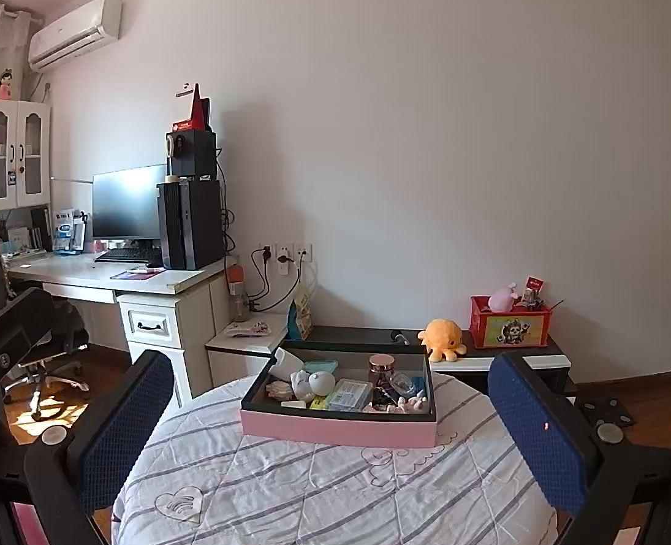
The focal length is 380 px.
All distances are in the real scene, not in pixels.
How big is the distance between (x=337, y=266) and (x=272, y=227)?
354 mm

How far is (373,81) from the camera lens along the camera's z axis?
1.526 metres

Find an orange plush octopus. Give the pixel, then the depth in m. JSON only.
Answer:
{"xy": [443, 338], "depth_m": 1.406}

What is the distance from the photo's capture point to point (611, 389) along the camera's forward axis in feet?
5.207

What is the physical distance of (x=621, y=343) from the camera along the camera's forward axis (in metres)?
1.549

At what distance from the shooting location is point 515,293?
1.446 meters

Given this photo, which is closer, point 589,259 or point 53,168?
point 589,259

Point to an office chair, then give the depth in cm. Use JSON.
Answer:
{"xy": [68, 333], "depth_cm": 158.9}

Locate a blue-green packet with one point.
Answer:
(321, 366)

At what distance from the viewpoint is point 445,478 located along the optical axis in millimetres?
420

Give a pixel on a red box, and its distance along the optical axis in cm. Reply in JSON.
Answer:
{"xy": [509, 323], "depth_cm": 142.8}

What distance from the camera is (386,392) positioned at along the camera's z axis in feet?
2.035

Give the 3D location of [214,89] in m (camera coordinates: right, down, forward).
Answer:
(-0.606, -0.906, 1.657)

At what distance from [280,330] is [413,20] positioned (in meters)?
1.534

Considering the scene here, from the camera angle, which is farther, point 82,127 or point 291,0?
point 82,127

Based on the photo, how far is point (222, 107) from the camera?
1.669m

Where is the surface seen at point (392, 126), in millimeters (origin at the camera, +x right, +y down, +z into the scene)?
(252, -635, 1557)

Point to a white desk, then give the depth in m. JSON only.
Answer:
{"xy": [120, 278], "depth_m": 1.381}

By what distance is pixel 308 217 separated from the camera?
5.600 feet

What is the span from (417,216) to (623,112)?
1.210 m

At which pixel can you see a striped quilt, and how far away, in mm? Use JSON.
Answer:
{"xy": [323, 509], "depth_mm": 385}

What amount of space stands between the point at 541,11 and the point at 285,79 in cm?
131.7
